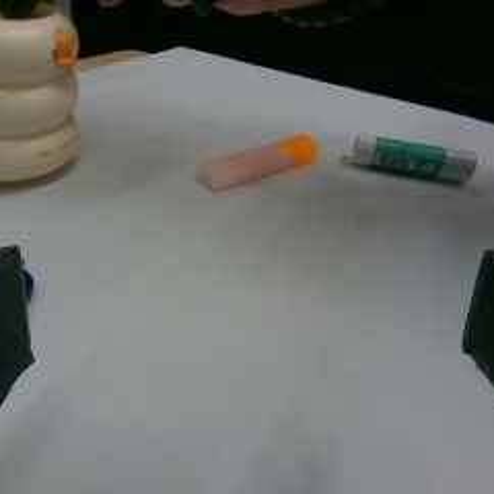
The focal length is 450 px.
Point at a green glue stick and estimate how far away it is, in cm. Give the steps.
Location: (408, 159)
Edges: (352, 149), (474, 169)
Size in the image = √((474 − 352)² + (169 − 149)²) = 124 px
True size ≈ 9.9 cm
Distance = focal length × true size ÷ size in the image = 450 × 9.9 ÷ 124 = 35.9 cm
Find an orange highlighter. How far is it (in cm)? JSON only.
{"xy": [237, 169], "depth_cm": 33.5}
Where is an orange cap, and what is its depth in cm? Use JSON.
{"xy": [299, 145], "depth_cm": 37.3}
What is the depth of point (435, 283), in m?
0.263
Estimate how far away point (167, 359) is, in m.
0.199
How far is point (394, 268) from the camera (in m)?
0.271
